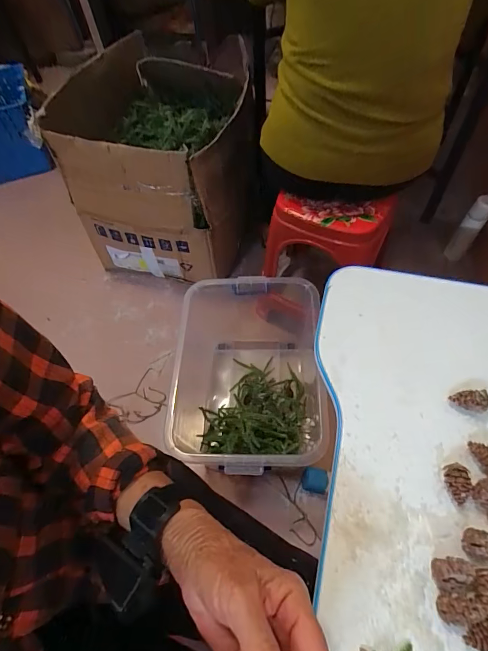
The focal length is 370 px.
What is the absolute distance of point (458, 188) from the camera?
49.11 inches

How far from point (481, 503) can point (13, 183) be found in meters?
2.037

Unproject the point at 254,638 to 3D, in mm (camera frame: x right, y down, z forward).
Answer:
(6, 187, 221)

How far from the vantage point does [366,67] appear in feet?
2.129

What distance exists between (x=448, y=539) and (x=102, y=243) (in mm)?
1233

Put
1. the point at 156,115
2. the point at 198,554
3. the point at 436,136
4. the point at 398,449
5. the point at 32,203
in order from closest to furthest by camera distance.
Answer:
1. the point at 198,554
2. the point at 398,449
3. the point at 436,136
4. the point at 156,115
5. the point at 32,203

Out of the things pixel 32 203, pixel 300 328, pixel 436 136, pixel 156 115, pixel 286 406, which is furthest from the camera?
pixel 32 203

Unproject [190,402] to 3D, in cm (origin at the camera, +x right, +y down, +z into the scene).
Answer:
(-16.5, 23.5, 113.8)

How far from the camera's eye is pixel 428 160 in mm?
751

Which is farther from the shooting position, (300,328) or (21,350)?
(300,328)

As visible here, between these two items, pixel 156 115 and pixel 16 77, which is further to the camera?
pixel 16 77

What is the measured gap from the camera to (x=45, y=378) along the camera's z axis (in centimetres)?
34.8

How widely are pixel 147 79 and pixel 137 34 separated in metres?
0.147

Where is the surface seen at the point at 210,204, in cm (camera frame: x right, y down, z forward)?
(-9.2, -32.8, 100.5)

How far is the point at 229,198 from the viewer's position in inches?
38.42

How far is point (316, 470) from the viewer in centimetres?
92.4

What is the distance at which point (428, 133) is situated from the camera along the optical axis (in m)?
0.716

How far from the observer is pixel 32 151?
5.362 ft

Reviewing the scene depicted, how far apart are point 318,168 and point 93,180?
61.6cm

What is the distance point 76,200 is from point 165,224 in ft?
0.924

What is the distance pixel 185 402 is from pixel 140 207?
0.586m

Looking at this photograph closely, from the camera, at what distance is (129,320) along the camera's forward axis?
1.252m

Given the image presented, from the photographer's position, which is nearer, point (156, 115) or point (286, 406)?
point (286, 406)
